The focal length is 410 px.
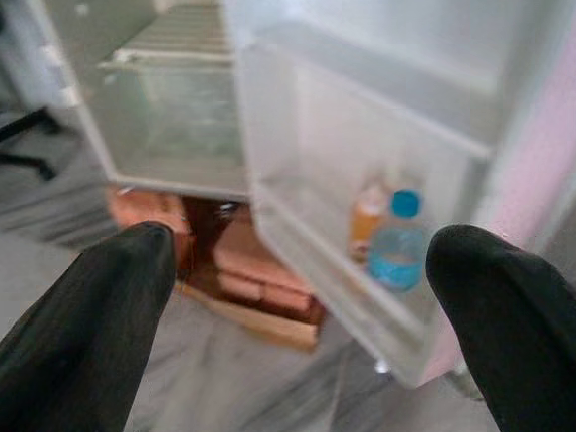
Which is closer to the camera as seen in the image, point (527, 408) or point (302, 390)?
point (527, 408)

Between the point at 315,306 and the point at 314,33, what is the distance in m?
0.542

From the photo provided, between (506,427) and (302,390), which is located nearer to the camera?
(506,427)

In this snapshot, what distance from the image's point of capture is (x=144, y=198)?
36.86 inches

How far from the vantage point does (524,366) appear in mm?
68

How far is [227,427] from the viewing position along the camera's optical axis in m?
0.744

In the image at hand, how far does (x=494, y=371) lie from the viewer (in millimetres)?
77

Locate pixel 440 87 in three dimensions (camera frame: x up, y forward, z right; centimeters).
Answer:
(10.5, 34.0, 12.5)

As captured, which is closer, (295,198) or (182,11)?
(295,198)

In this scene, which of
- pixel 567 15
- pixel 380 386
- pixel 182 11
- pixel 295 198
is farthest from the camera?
pixel 182 11

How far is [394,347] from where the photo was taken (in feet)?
1.598

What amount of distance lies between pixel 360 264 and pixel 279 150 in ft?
0.668

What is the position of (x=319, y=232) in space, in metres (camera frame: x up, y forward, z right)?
(-0.022, 0.544, 0.041)

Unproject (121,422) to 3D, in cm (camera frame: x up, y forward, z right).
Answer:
(-3.7, 7.3, -3.0)

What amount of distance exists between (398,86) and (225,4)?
8.40 inches

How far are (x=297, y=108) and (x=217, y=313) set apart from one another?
0.527 m

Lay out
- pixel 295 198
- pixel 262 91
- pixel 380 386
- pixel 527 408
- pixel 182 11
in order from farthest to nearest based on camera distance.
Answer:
1. pixel 182 11
2. pixel 380 386
3. pixel 295 198
4. pixel 262 91
5. pixel 527 408

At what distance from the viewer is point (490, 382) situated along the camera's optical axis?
0.256ft

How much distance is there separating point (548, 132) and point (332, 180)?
0.352 metres

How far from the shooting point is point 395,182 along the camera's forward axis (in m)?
0.466

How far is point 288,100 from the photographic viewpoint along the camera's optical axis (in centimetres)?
54.1

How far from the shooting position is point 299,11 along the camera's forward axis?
461 millimetres

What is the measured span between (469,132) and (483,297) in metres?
0.248
